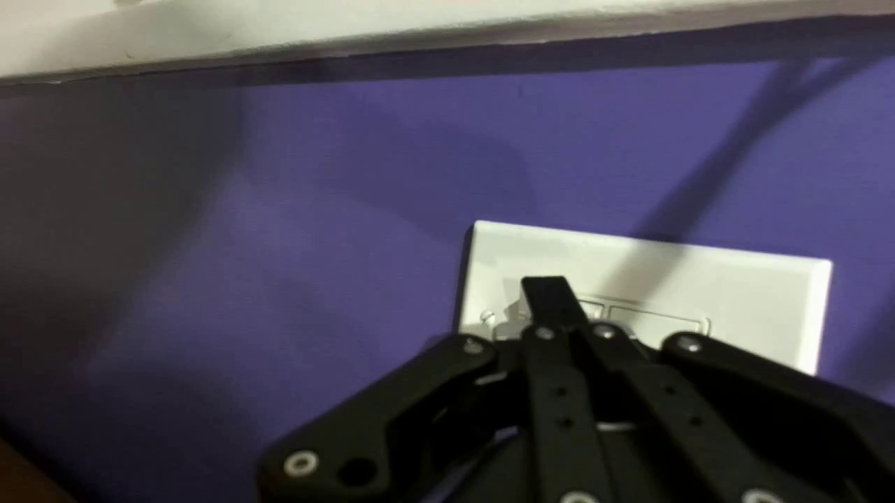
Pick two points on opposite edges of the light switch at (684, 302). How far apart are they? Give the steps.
True size ≈ 12.6 cm
Edges: (461, 277), (824, 318)
Size in pixels = √((824 - 461)² + (318 - 277)²) = 365 px
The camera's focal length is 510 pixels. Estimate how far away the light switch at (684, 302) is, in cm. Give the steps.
Distance from the camera = focal length · true size / size in pixels = 510 · 12.6 / 365 = 17.6 cm
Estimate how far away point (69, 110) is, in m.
0.408
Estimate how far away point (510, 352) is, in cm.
12.9
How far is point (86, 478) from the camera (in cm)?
37.8
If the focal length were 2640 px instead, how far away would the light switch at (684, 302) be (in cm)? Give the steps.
Distance from the camera = focal length · true size / size in pixels = 2640 · 12.6 / 365 = 91.1 cm
